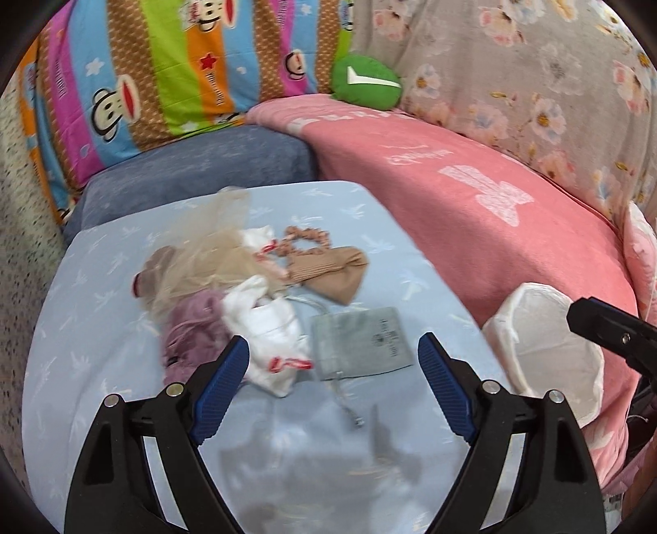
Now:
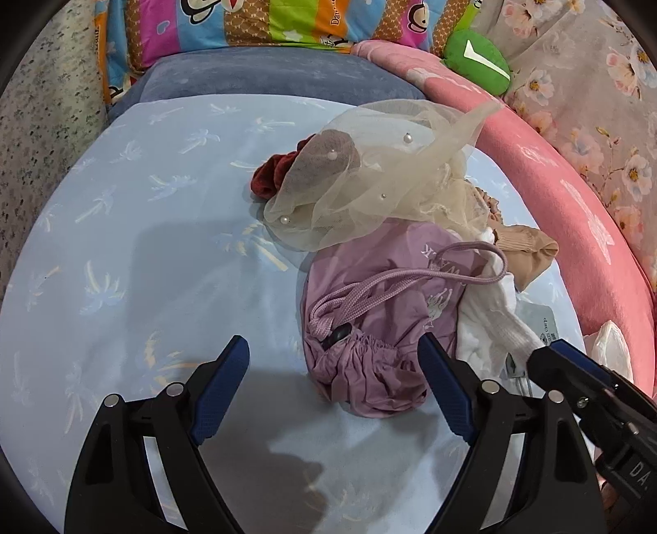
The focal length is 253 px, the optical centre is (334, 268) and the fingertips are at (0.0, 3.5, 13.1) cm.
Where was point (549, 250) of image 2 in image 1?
[354, 261]
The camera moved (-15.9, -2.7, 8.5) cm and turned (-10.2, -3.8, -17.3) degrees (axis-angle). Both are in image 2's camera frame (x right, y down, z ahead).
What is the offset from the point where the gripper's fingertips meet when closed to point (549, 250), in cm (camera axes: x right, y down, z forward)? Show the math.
Same point in image 1: (354, 261)
Lens distortion: too large to triangulate
Estimated depth ≈ 17.8 cm
Right of the camera ≈ 20.8 cm
Down from the camera ≈ -1.8 cm
From the fingertips = (right, down, depth) - fingertips = (20.8, -1.8, 17.8) - (0.0, 3.5, 13.1) = (20.8, -5.3, 4.7) cm
Would closing now pinch that exact spot? no
